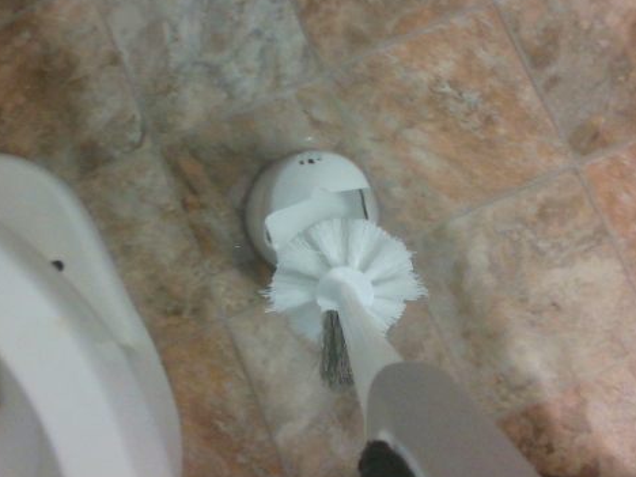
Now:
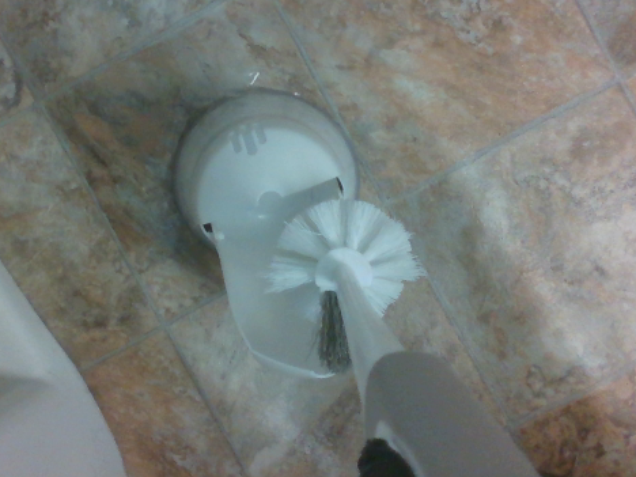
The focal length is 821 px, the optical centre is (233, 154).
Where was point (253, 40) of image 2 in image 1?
[313, 115]
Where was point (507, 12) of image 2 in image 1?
[496, 112]
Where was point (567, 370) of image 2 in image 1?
[527, 380]
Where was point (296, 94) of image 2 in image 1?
[340, 155]
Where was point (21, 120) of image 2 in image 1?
[143, 157]
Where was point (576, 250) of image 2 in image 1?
[540, 289]
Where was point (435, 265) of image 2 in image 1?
[434, 291]
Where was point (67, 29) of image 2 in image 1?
[183, 97]
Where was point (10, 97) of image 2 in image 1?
[136, 141]
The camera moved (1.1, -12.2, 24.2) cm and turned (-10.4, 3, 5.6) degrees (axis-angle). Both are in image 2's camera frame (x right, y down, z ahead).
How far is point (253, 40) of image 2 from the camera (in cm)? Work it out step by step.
In image 1: (313, 115)
Lens distortion: small
Corrected for the turn = (313, 115) rotated by (10.4, -3, -5.6) degrees = (260, -42)
Shift in y = -42 - 40 = -82 px
Pixels from centre = -42 - 154 = -196 px
Depth = (focal length × move down - pixels from centre × move ahead) / shift = (821 × (-12.2) - (-196) × 24.2) / (-82) = (-10016.2 - (-4743.2)) / (-82) = -5273 / (-82) = 64.3 cm
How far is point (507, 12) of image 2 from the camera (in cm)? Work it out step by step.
In image 1: (496, 112)
Lens distortion: small
Corrected for the turn = (496, 112) rotated by (10.4, -3, -5.6) degrees = (443, -63)
Shift in y = -63 - 12 = -75 px
Pixels from centre = -63 - 154 = -217 px
Depth = (focal length × move down - pixels from centre × move ahead) / shift = (821 × (-12.2) - (-217) × 24.2) / (-75) = (-10016.2 - (-5251.4)) / (-75) = -4764.8 / (-75) = 63.5 cm
